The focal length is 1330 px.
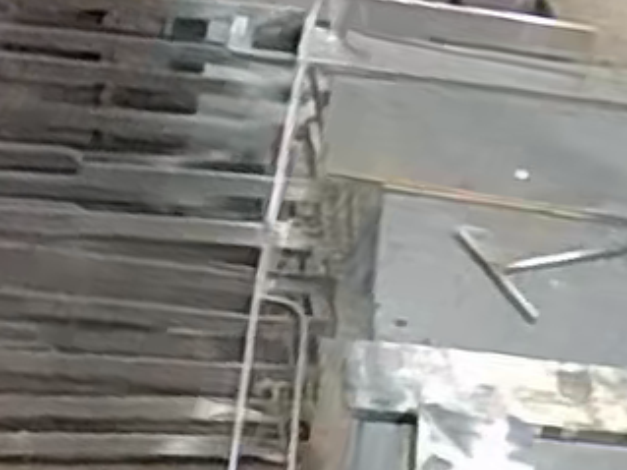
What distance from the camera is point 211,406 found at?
6.228 ft

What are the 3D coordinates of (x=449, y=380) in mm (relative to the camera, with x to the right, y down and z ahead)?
(79, 84, 777)

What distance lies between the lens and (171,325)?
1.850m

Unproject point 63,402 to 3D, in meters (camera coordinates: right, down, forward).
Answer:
(-0.355, 0.237, 1.908)

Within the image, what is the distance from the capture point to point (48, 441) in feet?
6.328

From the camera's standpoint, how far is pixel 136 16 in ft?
7.445

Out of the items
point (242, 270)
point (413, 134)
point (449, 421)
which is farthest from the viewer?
point (242, 270)

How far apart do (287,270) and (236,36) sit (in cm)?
80.3

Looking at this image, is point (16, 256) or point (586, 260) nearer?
point (586, 260)

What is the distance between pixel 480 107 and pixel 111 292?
0.893 m

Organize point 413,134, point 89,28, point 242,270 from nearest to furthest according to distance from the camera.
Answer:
point 413,134 → point 242,270 → point 89,28

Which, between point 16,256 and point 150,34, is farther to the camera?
point 150,34

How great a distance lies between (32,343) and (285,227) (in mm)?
396

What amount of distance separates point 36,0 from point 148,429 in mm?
795

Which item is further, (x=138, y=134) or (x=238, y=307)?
(x=138, y=134)

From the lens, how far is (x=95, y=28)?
2.283 m

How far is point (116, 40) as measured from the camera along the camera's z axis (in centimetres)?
228.3

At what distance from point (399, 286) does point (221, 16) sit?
1494 millimetres

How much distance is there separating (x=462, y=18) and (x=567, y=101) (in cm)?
10.9

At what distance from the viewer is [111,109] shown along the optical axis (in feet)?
7.743

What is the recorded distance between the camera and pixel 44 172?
1812 mm

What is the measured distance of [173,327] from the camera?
185.3cm

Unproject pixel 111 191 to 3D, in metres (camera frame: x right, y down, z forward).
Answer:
(-0.273, -0.058, 1.795)
